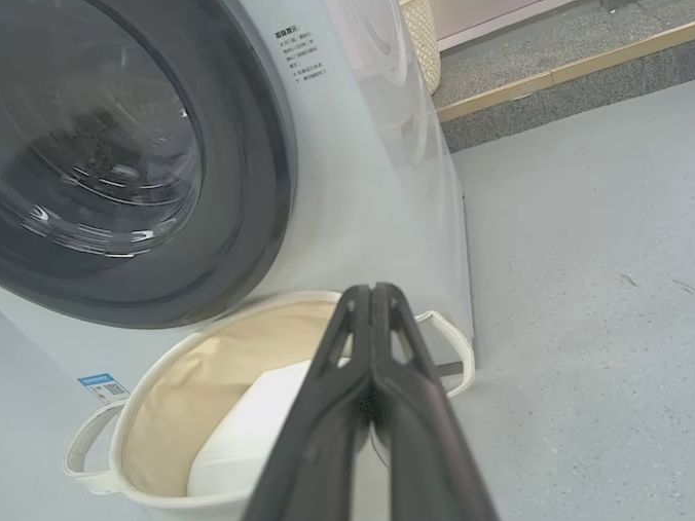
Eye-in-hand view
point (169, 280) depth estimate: 587 mm
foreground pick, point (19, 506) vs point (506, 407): point (506, 407)
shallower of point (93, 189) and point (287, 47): point (287, 47)
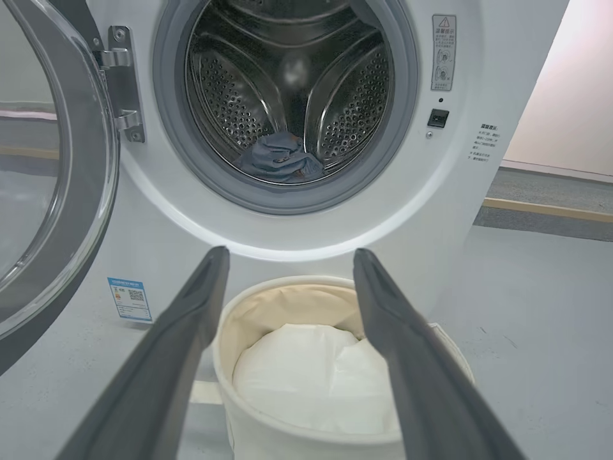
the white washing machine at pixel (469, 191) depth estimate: 440 mm
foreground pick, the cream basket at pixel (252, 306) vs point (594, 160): the cream basket at pixel (252, 306)
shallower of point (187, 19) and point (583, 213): point (187, 19)
